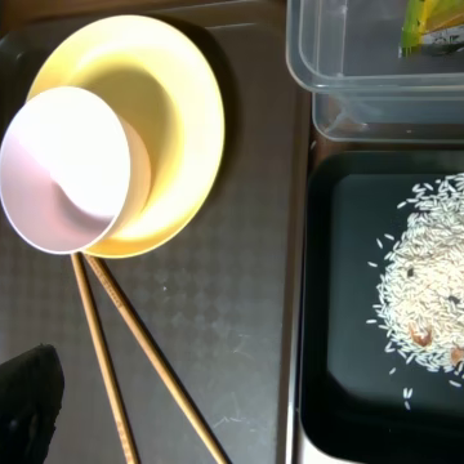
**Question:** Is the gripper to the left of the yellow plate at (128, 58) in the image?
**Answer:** no

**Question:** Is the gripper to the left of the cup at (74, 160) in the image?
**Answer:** no

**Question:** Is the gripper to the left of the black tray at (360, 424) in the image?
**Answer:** yes

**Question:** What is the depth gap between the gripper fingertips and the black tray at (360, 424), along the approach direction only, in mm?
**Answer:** 130 millimeters

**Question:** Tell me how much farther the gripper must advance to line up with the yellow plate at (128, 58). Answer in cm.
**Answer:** 28.7 centimeters

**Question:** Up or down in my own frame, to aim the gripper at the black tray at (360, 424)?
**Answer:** down

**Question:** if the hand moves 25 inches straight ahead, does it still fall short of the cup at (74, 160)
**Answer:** no

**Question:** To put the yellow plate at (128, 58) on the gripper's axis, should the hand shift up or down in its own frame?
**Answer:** up

